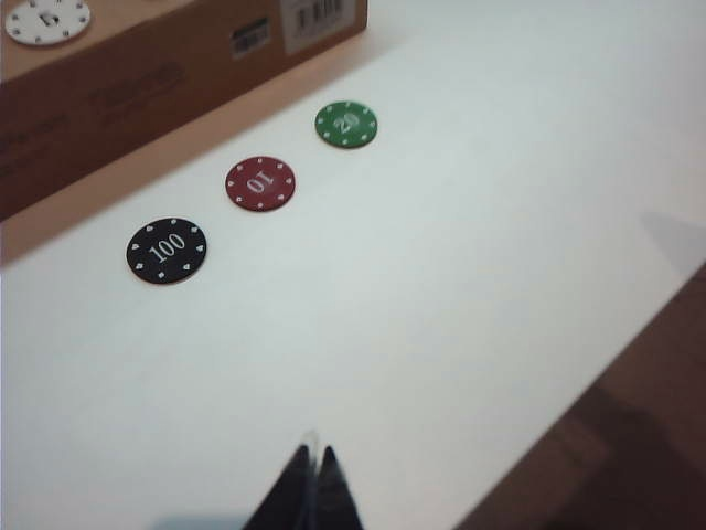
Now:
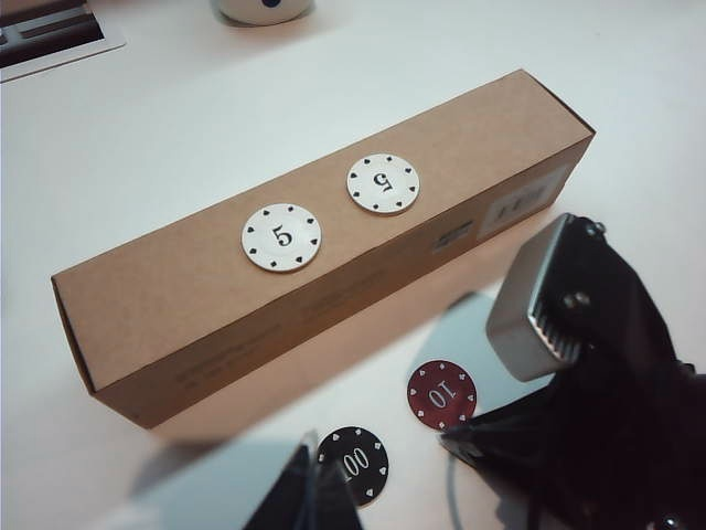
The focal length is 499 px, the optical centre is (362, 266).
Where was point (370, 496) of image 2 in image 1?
[187, 269]
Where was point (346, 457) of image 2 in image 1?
[161, 243]
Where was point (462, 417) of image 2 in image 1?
[281, 197]
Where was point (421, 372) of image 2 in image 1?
[239, 167]
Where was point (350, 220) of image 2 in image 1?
[122, 3]
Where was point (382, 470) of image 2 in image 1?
[199, 248]
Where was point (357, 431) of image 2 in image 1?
[173, 221]
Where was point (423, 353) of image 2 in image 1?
[241, 154]
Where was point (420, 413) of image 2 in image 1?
[239, 199]
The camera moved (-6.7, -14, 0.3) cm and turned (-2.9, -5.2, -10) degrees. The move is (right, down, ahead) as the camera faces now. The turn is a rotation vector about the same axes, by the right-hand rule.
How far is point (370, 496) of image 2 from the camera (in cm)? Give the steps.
Match in image 1: (187, 269)
Lens distortion: small
Corrected for the turn = (187, 269) rotated by (2.9, 5.2, 10) degrees = (240, 218)
Parallax in y = 218 − 496 = -278 px
Pixels from centre = 218 − 266 = -48 px
Depth = (focal length × move down − pixels from centre × move ahead) ÷ parallax = (499 × (-14) − (-48) × 0.3) ÷ (-278) = (-6986 − (-14.4)) ÷ (-278) = -6971.6 ÷ (-278) = 25.1 cm
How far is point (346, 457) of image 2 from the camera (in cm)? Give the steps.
Match in image 1: (161, 243)
Lens distortion: small
Corrected for the turn = (161, 243) rotated by (2.9, 5.2, 10) degrees = (220, 189)
Parallax in y = 189 − 457 = -268 px
Pixels from centre = 189 − 266 = -77 px
Depth = (focal length × move down − pixels from centre × move ahead) ÷ parallax = (499 × (-14) − (-77) × 0.3) ÷ (-268) = (-6986 − (-23.1)) ÷ (-268) = -6962.9 ÷ (-268) = 26.0 cm
